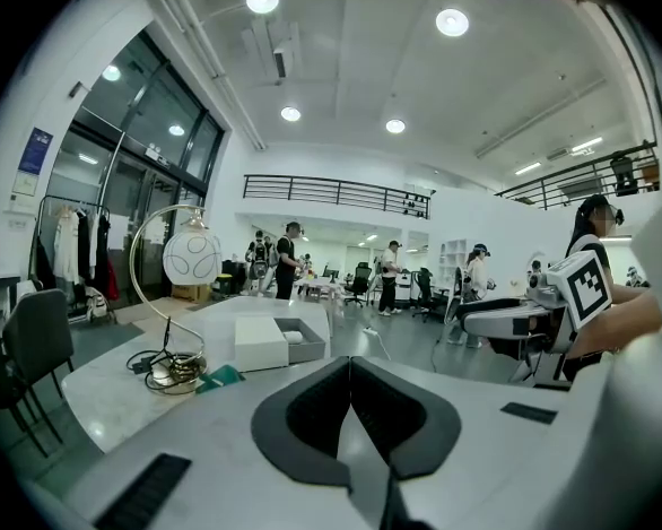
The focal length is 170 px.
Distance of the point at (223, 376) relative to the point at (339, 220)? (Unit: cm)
485 cm.

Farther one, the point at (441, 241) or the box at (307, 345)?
The point at (441, 241).

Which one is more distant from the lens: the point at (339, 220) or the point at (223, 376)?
The point at (339, 220).

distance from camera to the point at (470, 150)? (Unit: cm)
465 cm.

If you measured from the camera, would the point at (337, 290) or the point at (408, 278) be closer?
The point at (337, 290).

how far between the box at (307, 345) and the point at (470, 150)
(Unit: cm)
820 cm.

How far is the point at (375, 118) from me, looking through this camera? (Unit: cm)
453 cm.

